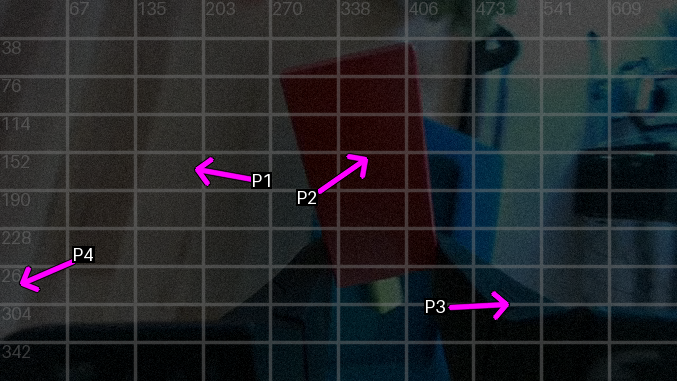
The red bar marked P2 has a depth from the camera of 3.4 in.
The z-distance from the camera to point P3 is 2.5 in.
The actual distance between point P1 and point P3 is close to 9.7 in.
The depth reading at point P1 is 10.3 in.
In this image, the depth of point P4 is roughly 8.1 in.
